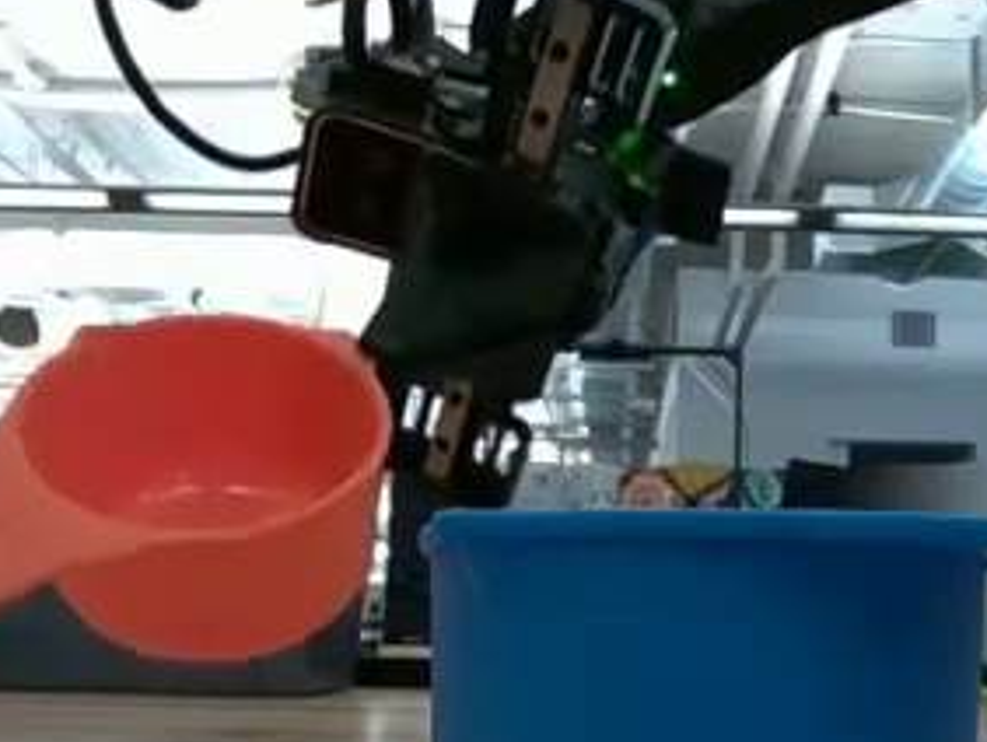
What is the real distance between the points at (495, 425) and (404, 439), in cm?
3.8
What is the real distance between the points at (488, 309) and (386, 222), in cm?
9.2
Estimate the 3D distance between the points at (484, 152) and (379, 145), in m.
0.06
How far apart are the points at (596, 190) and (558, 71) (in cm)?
3.6
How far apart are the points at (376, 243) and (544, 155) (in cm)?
8.1
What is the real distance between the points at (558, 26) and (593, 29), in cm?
1.5
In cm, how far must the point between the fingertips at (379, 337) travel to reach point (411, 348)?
0.9
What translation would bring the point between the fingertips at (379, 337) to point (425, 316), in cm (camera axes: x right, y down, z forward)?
1.1, -0.6, 0.3
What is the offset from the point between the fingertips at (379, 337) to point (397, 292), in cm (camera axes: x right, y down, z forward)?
0.3, -1.3, 0.6
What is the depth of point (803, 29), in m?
0.45
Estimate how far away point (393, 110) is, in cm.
36.5
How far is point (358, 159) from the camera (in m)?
0.38
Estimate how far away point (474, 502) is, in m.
0.41
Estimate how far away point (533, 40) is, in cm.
34.0
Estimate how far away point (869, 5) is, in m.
0.45
